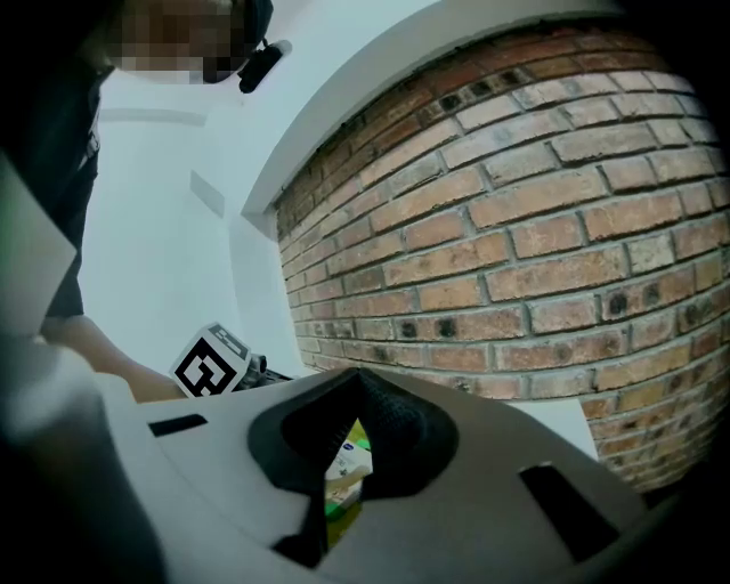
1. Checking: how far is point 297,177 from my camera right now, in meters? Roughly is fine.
Looking through the camera, point 297,177 is about 0.55m away.
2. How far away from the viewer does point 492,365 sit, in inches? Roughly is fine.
The camera sees point 492,365 at a depth of 9in.
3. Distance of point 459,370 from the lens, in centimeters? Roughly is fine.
Point 459,370 appears at a camera distance of 28cm.
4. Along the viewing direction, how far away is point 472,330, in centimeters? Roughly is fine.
Point 472,330 is at a depth of 26cm.
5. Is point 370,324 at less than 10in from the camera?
No
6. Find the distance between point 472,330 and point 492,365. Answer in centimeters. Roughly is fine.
Going straight from point 472,330 to point 492,365 covers 7cm.
